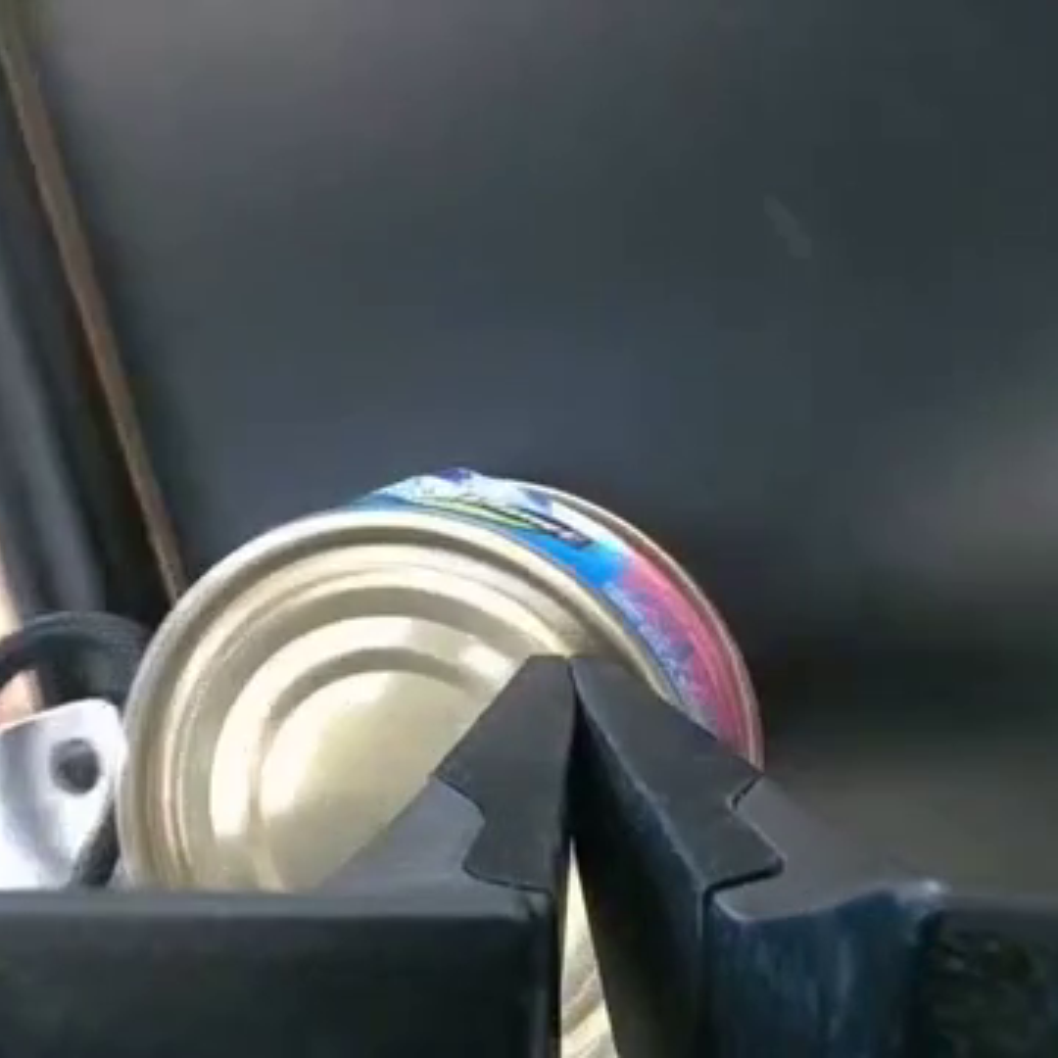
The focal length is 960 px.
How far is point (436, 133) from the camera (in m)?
0.16
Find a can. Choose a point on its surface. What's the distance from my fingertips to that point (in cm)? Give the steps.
Where the fingertips would meet: pixel (576, 704), depth ≈ 11.0 cm
Can: pixel (342, 645), depth ≈ 11.1 cm
Forward = object depth - fingertip depth = 11.1 - 11.0 = 0.1 cm
Right of the fingertips ≈ -2.7 cm
Down from the fingertips ≈ -0.7 cm
Total distance = √(forward² + right² + down²) = √(0.1² + (-2.7)² + (-0.7)²) = 2.8 cm
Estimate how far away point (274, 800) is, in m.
0.11
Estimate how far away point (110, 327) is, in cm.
18.3
